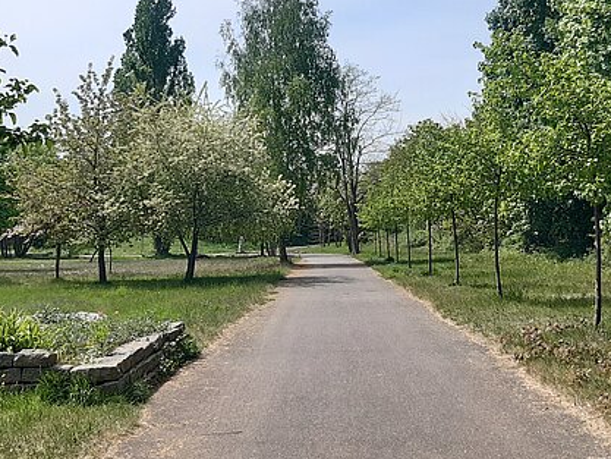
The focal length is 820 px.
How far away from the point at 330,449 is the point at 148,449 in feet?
5.43

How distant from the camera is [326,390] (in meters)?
9.82

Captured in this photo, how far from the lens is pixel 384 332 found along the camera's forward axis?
15.1 meters

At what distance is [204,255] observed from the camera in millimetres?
58662

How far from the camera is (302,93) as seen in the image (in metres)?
40.9

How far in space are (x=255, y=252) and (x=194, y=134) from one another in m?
37.6

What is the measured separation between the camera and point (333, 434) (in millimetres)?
7744

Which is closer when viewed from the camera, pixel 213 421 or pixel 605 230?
pixel 213 421

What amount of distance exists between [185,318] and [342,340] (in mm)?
3883

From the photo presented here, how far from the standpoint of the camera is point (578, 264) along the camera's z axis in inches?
1194

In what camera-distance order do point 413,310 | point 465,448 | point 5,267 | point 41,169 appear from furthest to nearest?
point 5,267, point 41,169, point 413,310, point 465,448

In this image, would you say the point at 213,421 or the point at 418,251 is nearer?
the point at 213,421

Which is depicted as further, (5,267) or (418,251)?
(418,251)

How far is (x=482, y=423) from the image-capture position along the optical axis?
812 cm

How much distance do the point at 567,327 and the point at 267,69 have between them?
30497 mm

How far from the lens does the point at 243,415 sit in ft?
28.4

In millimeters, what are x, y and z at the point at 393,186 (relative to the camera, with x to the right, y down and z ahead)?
(4132, -2022, 38601)

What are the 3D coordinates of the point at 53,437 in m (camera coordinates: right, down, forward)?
(-2.29, 1.88, 7.58)

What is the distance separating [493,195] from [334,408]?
12.7 metres

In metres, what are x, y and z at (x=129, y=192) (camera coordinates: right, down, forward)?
(-6.32, -1.33, 29.47)

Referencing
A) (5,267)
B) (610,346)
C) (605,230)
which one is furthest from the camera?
(5,267)

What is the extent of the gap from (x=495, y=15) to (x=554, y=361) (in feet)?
90.7

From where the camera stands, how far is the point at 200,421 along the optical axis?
853 centimetres
